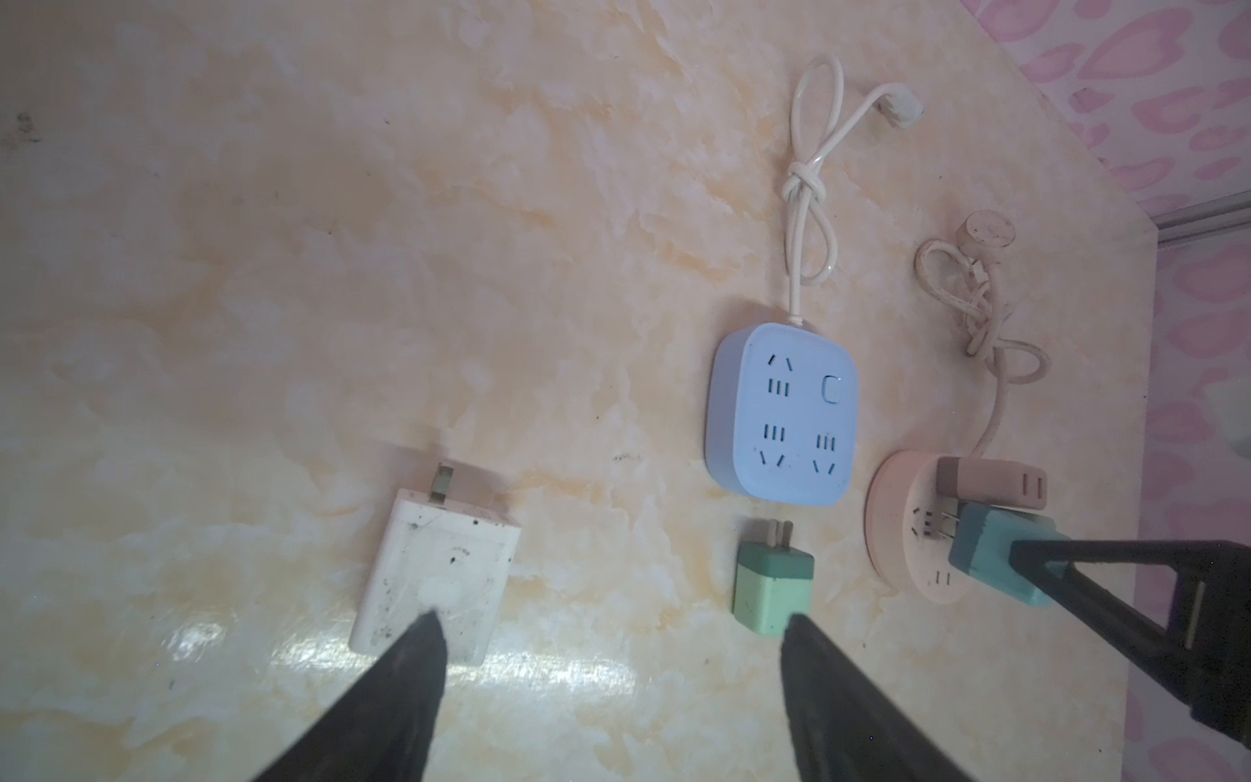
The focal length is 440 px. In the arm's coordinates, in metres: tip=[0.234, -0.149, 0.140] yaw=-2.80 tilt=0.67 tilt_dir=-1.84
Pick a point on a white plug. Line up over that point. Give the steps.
White plug: pixel (440, 554)
Spot straight below the gripper: (502, 533)
Error right in the picture ~ -0.024 m
Error up in the picture ~ -0.006 m
Picture right, in the arm's axes = (cos(yaw), sin(yaw)) = (cos(-2.80), sin(-2.80)) = (-0.942, -0.335)
Picture up, in the arm's axes = (-sin(yaw), cos(yaw)) = (0.335, -0.942)
Move = error right * picture right + error up * picture up = -0.024 * (-0.942, -0.335) + (-0.006) * (0.335, -0.942) = (0.021, 0.014) m
Goal = tip + move = (0.234, -0.149) + (0.021, 0.014) = (0.255, -0.135) m
Distance to move = sqrt(0.021**2 + 0.014**2) = 0.025 m
Lined up to begin with (within 0.02 m)? 0.025 >= 0.02, so no
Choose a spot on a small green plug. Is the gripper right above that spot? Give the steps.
Small green plug: pixel (773, 582)
Spot straight below the gripper: (502, 533)
Error right in the picture ~ 0.157 m
Error up in the picture ~ -0.043 m
Picture right, in the arm's axes = (cos(yaw), sin(yaw)) = (cos(-2.80), sin(-2.80)) = (-0.942, -0.335)
Picture up, in the arm's axes = (-sin(yaw), cos(yaw)) = (0.335, -0.942)
Move = error right * picture right + error up * picture up = 0.157 * (-0.942, -0.335) + (-0.043) * (0.335, -0.942) = (-0.162, -0.012) m
Goal = tip + move = (0.234, -0.149) + (-0.162, -0.012) = (0.072, -0.161) m
Distance to move = sqrt((-0.162)**2 + (-0.012)**2) = 0.162 m
Lined up (within 0.02 m)? 0.162 >= 0.02, so no
